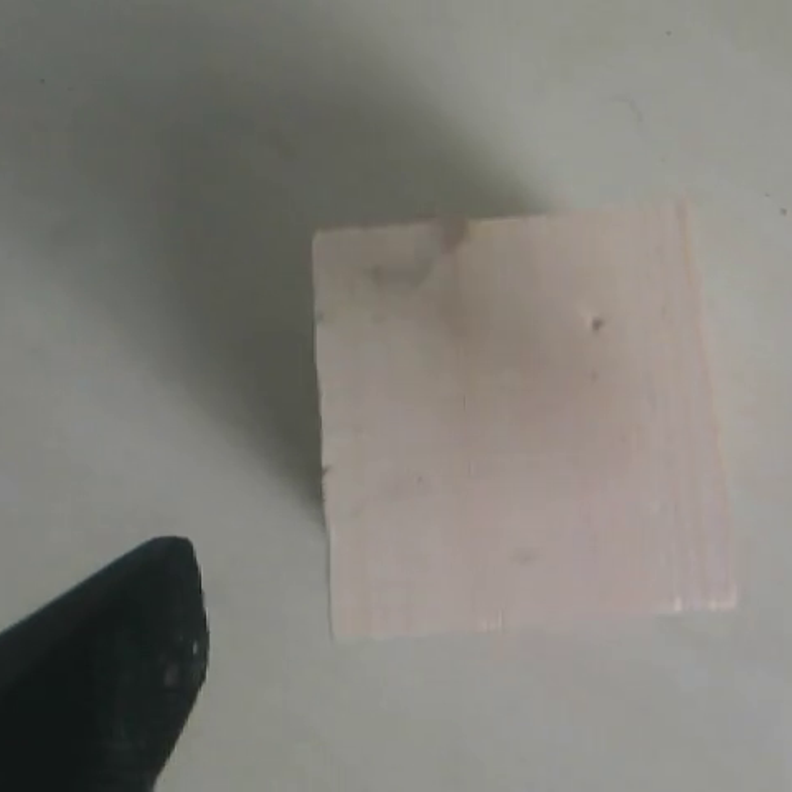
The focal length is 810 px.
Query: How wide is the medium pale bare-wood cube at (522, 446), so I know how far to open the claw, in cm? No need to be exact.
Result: Around 8 centimeters, I'd say.
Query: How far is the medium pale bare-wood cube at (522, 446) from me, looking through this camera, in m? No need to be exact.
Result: 0.17 meters from the camera.
